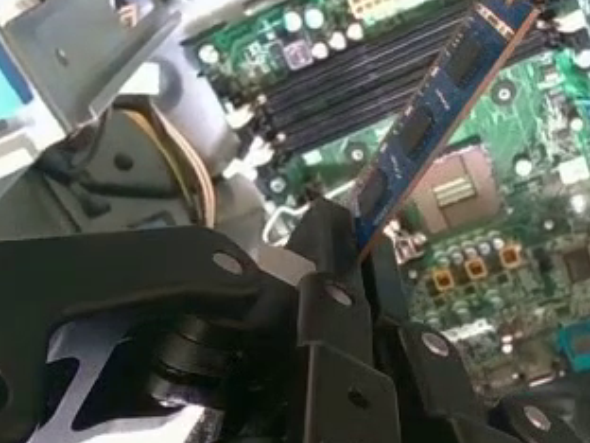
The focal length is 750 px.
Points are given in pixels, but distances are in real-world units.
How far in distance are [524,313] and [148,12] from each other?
0.248 meters

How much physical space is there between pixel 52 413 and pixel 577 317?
0.367 meters

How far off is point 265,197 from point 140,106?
0.078m

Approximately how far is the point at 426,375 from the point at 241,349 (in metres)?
0.027

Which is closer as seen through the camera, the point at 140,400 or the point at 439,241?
the point at 140,400

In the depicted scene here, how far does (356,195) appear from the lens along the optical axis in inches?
5.99

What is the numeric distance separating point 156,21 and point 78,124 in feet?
0.344

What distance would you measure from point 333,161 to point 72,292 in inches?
11.48

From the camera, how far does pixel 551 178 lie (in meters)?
0.369

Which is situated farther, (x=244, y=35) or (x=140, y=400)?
(x=244, y=35)

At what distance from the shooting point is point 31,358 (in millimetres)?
76

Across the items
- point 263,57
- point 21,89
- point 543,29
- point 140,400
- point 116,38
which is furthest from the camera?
point 263,57

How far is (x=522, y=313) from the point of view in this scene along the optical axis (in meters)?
0.406

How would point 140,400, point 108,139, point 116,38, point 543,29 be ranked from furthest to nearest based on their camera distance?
point 108,139
point 543,29
point 116,38
point 140,400

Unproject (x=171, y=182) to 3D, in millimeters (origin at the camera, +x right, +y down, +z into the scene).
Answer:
(-64, -20, 392)

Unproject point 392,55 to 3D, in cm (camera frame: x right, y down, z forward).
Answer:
(4.4, -7.4, 34.0)

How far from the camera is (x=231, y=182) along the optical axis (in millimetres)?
393

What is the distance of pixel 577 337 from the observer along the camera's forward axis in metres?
0.400

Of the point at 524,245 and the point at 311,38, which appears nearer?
the point at 311,38

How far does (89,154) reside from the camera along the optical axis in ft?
1.282

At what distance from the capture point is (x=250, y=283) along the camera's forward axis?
0.108 meters

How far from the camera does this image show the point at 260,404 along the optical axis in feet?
0.341

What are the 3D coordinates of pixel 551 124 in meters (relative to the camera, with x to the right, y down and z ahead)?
(0.122, -0.046, 0.356)
